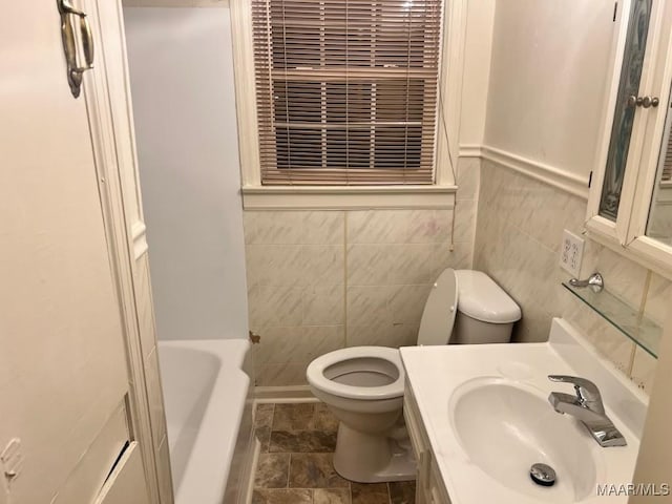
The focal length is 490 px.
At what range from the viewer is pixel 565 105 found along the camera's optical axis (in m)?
1.38

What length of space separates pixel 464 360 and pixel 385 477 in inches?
35.4

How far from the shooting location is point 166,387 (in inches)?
86.5

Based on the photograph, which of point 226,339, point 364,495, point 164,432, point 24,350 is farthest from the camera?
point 226,339

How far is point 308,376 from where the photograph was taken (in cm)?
193

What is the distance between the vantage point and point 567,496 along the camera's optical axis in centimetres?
104

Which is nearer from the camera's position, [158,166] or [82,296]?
[82,296]

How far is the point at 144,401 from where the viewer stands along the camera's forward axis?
1.01 meters

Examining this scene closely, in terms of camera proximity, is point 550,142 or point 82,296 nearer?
point 82,296

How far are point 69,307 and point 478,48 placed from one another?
185 cm

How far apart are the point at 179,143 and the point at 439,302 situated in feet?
4.14

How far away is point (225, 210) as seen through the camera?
215 centimetres

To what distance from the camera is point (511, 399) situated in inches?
49.3

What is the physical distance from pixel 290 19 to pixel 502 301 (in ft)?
4.48

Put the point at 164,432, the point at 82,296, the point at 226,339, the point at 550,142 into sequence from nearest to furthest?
the point at 82,296 → the point at 164,432 → the point at 550,142 → the point at 226,339

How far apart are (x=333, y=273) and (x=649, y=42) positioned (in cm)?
151

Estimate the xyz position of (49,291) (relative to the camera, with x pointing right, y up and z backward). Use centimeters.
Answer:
(-39, -5, -67)

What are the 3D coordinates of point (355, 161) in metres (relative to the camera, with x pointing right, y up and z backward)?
(0.08, 0.40, -2.14)

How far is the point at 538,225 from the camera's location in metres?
1.57

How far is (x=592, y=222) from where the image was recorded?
3.97 feet

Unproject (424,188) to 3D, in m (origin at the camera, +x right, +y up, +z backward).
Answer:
(0.39, 0.28, -2.15)

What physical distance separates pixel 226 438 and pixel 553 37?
1.62m

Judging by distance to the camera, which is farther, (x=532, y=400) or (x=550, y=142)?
(x=550, y=142)
